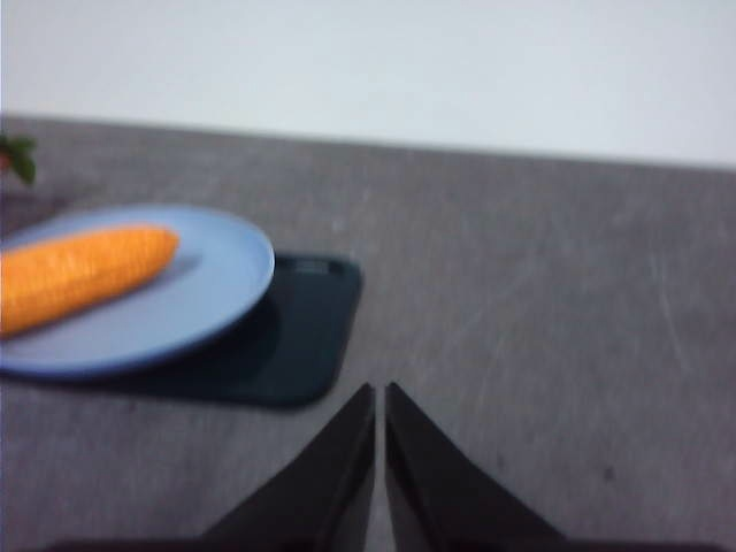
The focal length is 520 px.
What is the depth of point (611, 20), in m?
0.609
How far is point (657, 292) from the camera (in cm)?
41.4
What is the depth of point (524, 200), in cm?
56.2
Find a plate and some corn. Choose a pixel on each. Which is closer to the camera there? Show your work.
Plate: at (217, 283), depth: about 37.8 cm
Corn: at (81, 273), depth: about 32.6 cm
Depths: 32.6 < 37.8
Closer: corn
